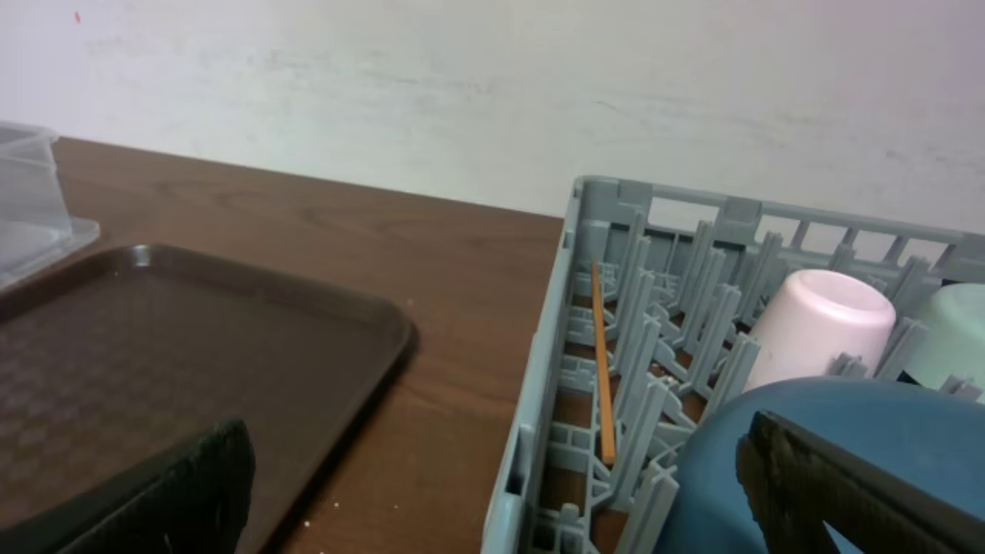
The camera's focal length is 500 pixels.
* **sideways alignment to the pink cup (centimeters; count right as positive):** 19
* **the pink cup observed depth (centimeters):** 27
